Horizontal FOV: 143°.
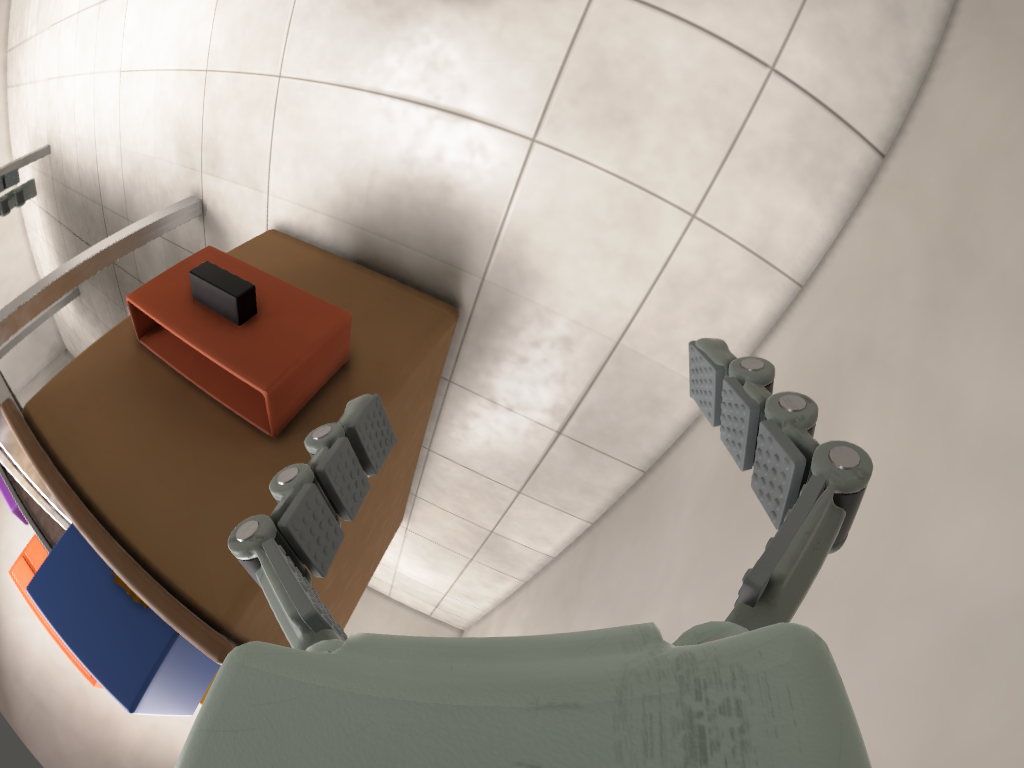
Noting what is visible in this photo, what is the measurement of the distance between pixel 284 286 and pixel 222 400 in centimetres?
20.6

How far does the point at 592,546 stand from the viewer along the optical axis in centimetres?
110.2

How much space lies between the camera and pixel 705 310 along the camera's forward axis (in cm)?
70.7

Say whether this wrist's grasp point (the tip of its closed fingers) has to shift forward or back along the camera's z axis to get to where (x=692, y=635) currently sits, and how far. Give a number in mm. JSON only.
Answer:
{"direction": "back", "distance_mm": 102}

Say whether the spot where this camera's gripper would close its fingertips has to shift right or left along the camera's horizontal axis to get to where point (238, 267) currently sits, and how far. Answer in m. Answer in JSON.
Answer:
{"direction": "left", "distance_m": 0.474}

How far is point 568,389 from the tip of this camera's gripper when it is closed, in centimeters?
77.7

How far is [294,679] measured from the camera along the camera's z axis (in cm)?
3.7

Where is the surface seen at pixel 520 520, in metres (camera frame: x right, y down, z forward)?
(0.028, 0.450, 1.303)

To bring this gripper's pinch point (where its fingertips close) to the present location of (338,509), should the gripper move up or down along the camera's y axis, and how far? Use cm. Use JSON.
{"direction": "down", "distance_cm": 3.6}

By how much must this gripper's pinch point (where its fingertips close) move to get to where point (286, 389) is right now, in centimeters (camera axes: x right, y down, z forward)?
(-30.3, 0.4, 33.4)

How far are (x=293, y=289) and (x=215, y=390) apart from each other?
0.202 m

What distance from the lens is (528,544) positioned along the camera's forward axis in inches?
54.70

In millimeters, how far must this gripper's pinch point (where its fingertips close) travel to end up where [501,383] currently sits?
816

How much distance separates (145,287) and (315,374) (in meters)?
0.353

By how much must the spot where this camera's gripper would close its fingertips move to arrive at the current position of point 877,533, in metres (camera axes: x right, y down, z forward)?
(0.367, 0.150, 0.133)

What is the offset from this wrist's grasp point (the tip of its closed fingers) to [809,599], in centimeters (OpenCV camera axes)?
(32.6, 23.8, 18.1)

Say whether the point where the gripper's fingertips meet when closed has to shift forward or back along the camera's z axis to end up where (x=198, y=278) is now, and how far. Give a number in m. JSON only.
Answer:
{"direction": "forward", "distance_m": 0.311}

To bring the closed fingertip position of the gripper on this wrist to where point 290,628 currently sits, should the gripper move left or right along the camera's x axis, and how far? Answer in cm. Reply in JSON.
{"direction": "left", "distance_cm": 5.4}

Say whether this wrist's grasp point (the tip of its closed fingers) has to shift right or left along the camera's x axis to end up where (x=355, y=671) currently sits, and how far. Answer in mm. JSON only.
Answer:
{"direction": "left", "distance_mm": 27}

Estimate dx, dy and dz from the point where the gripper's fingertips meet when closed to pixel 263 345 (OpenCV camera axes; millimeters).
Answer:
(-344, -56, 335)
